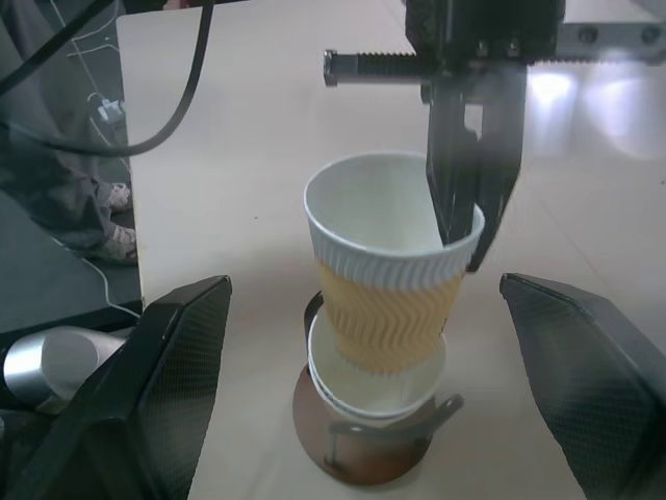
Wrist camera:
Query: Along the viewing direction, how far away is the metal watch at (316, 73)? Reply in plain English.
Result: I don't see a metal watch.
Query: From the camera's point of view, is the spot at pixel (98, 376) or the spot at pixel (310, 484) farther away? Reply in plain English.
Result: In this photo, of the spot at pixel (310, 484) and the spot at pixel (98, 376), the more distant one is the spot at pixel (310, 484).
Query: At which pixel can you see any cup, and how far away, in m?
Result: (343, 391), 0.205 m
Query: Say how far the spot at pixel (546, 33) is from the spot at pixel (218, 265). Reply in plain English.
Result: Going straight from the spot at pixel (546, 33) to the spot at pixel (218, 265) covers 0.303 m.
